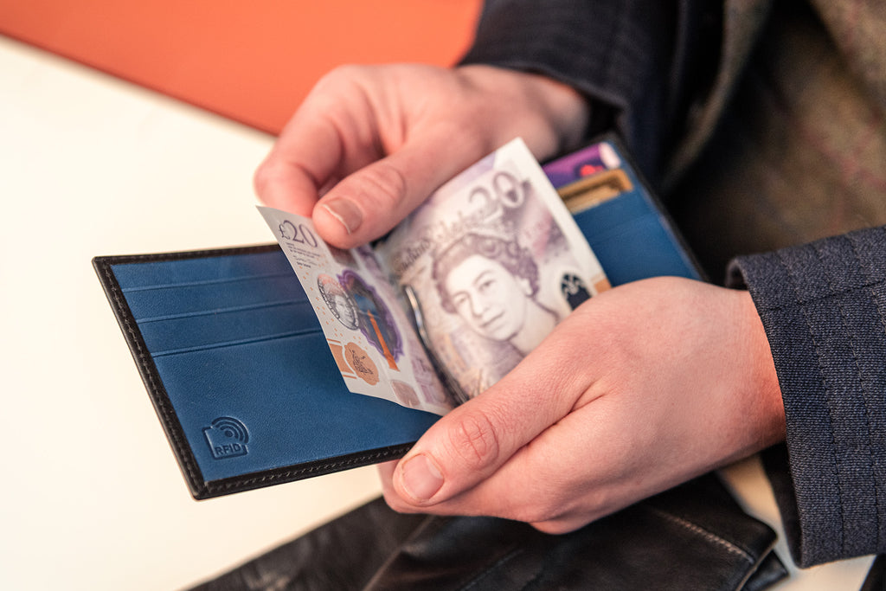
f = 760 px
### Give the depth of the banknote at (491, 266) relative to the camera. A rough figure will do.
I'd estimate 27 centimeters.

